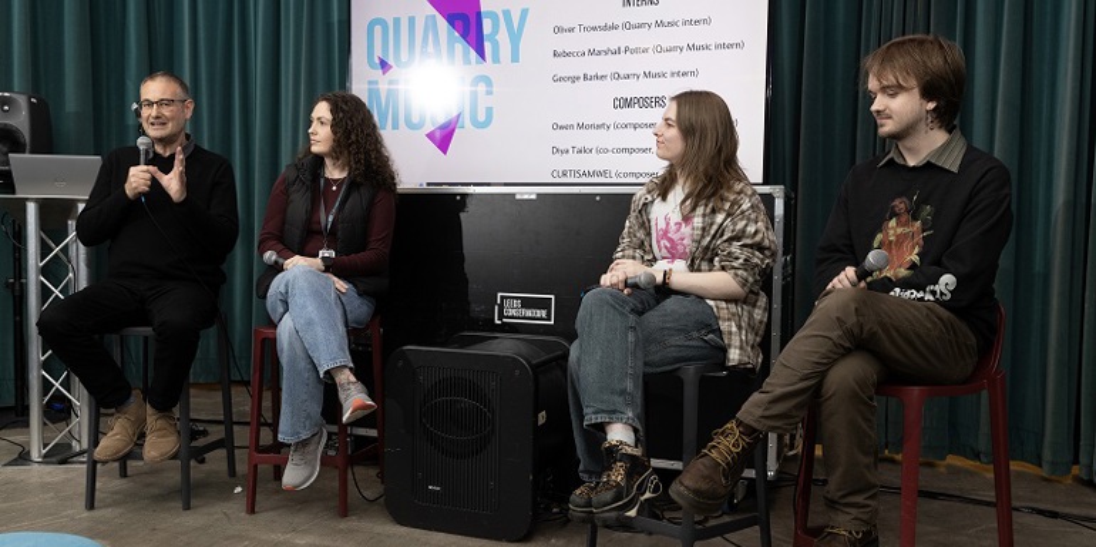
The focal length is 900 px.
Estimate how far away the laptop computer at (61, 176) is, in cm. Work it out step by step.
Endpoints: (11, 174), (97, 176)
Physical span: about 29.4 cm
Span in the image = sqrt((97 - 11)^2 + (176 - 174)^2) = 86 px
Depth = focal length * physical span / span in the image = 900 * 29.4 / 86 = 307.7 cm
